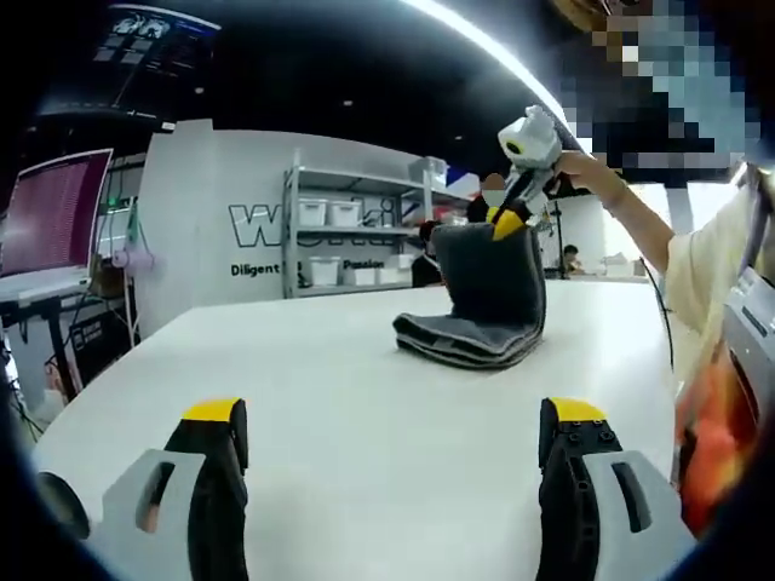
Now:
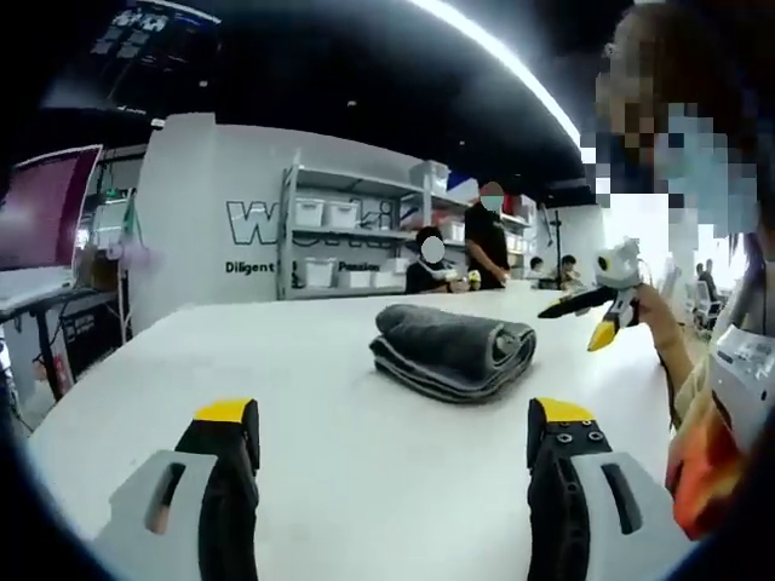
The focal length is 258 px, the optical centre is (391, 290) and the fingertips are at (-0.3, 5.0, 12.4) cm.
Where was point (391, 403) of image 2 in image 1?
[400, 390]
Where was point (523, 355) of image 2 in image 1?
[534, 337]
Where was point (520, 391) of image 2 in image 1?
[531, 369]
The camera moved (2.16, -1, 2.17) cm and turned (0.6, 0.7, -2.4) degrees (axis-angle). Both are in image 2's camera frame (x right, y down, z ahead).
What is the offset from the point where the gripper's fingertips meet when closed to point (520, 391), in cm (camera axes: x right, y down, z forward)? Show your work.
In image 1: (531, 369)
Lens distortion: too large to triangulate
Estimated depth ≈ 25.5 cm
Right of the camera ≈ 14.9 cm
Down from the camera ≈ 11.7 cm
From the fingertips = (right, down, depth) - fingertips = (14.9, 11.7, 25.5) - (-0.3, 5.0, 12.4) = (15.2, 6.7, 13.1) cm
Between the fingers? no
